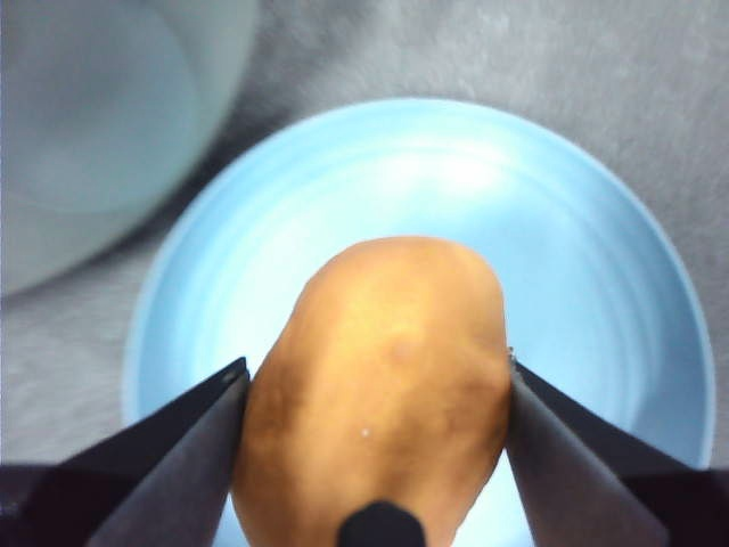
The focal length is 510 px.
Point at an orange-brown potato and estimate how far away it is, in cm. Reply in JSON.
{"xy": [381, 390], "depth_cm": 9.4}
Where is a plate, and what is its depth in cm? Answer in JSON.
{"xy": [606, 319], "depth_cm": 20.2}
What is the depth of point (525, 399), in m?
0.110
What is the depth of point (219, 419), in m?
0.106
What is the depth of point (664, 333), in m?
0.191
